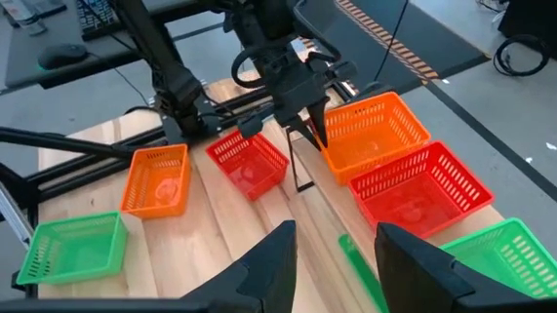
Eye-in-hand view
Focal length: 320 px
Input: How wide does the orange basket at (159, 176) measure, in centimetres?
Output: 12.5 cm
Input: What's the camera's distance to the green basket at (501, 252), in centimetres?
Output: 41.8 cm
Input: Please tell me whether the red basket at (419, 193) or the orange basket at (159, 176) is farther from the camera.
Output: the orange basket
